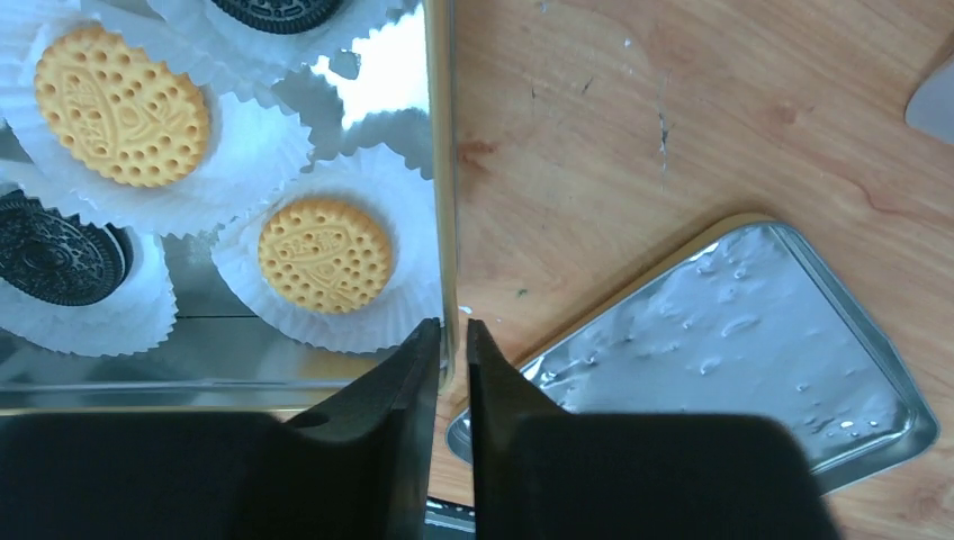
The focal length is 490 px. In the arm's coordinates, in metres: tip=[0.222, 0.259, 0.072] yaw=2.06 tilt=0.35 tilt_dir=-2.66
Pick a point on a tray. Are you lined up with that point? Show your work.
Tray: at (737, 332)
Where the gripper would land: (457, 251)
Error right in the picture ~ 0.127 m
Error up in the picture ~ -0.044 m
Picture right, in the arm's axes = (cos(yaw), sin(yaw)) = (cos(2.06), sin(2.06)) = (-0.470, 0.883)
Picture up, in the arm's axes = (-sin(yaw), cos(yaw)) = (-0.883, -0.470)
Move = error right * picture right + error up * picture up = 0.127 * (-0.470, 0.883) + (-0.044) * (-0.883, -0.470) = (-0.021, 0.133) m
New position = tip + move = (0.222, 0.259) + (-0.021, 0.133) = (0.201, 0.392) m
Distance to move = sqrt((-0.021)**2 + 0.133**2) = 0.135 m
Lined up (within 0.02 m)? 0.135 >= 0.02, so no
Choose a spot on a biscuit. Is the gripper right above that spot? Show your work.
Biscuit: at (124, 111)
Where the gripper would land: (457, 251)
Error right in the picture ~ -0.102 m
Error up in the picture ~ 0.060 m
Picture right, in the arm's axes = (cos(yaw), sin(yaw)) = (cos(2.06), sin(2.06)) = (-0.470, 0.883)
Picture up, in the arm's axes = (-sin(yaw), cos(yaw)) = (-0.883, -0.470)
Move = error right * picture right + error up * picture up = -0.102 * (-0.470, 0.883) + 0.060 * (-0.883, -0.470) = (-0.005, -0.118) m
New position = tip + move = (0.222, 0.259) + (-0.005, -0.118) = (0.217, 0.141) m
Distance to move = sqrt((-0.005)**2 + (-0.118)**2) = 0.118 m
Lined up (within 0.02 m)? 0.118 >= 0.02, so no
